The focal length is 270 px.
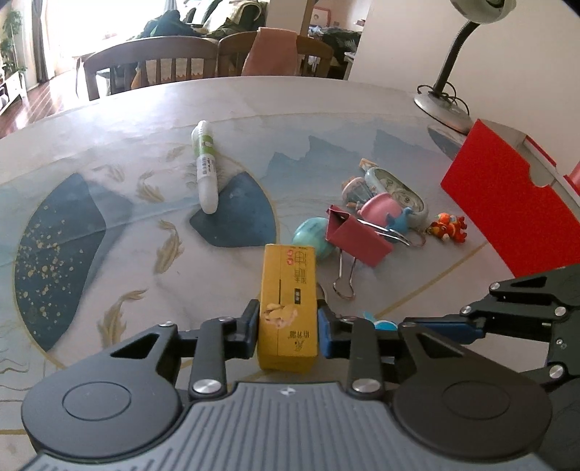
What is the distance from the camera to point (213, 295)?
0.172 m

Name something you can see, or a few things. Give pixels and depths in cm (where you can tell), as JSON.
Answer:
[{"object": "red box", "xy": [508, 203], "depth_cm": 23.0}, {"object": "orange toy", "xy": [448, 226], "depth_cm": 24.6}, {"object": "red binder clip", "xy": [353, 237], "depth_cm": 18.8}, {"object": "oval clock", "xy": [399, 195]}, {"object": "round patterned table", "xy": [109, 217], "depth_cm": 19.5}, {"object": "teal egg-shaped toy", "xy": [312, 235], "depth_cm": 19.2}]

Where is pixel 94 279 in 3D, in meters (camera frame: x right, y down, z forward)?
(-0.139, 0.027, 0.160)

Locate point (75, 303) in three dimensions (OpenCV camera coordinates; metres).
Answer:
(-0.148, 0.043, 0.144)

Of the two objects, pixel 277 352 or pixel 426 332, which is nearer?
pixel 426 332

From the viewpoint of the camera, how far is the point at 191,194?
0.742 feet

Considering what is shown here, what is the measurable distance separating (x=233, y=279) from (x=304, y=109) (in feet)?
1.000

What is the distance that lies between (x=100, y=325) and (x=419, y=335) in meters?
0.180

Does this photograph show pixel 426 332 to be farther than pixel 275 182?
No

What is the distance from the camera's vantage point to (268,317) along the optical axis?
0.132 meters

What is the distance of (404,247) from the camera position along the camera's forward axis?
0.230 metres

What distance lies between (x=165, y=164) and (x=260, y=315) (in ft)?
0.641

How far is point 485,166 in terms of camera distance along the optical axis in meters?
0.245

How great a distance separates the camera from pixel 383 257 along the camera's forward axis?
7.91 inches

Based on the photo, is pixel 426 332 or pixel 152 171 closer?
pixel 426 332

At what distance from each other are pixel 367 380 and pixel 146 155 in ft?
0.939

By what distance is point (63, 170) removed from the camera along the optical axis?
0.724 feet

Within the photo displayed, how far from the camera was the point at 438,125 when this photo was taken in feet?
1.610
